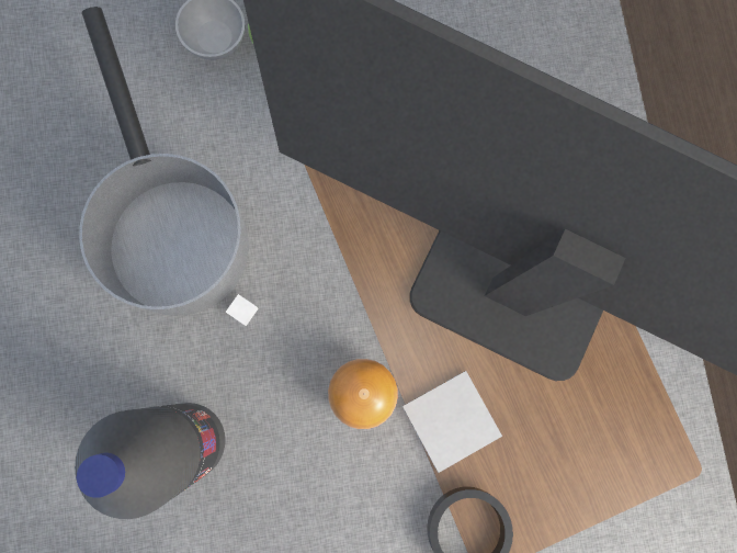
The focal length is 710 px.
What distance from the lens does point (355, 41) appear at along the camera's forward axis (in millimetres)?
449

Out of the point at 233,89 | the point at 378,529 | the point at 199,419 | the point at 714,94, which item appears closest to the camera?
the point at 199,419

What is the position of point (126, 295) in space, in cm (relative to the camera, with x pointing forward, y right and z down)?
(80.2, -27.4, 2.2)

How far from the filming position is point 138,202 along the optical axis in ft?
2.791

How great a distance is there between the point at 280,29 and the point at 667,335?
509 mm

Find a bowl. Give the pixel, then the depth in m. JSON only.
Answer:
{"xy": [210, 27], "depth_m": 0.888}

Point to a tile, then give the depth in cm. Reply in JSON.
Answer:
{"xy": [452, 421], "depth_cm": 82.5}

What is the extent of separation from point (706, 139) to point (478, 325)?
588mm

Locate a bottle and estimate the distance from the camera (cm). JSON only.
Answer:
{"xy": [147, 456], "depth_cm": 55.4}

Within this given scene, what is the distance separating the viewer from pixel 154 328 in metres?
0.833

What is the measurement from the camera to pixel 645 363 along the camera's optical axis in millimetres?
853

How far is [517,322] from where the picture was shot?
2.767 feet

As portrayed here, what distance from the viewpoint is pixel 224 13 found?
88.4 centimetres

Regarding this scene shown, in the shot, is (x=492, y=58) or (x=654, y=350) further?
(x=654, y=350)

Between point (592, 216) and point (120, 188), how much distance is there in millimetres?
525

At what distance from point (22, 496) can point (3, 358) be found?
15.8 centimetres

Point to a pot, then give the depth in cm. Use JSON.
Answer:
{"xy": [158, 215], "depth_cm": 84.9}

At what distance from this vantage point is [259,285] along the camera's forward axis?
2.777 feet

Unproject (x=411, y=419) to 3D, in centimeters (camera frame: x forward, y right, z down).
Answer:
(82.3, 5.0, 16.6)

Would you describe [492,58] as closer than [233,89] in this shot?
Yes

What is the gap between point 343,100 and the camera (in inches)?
21.65
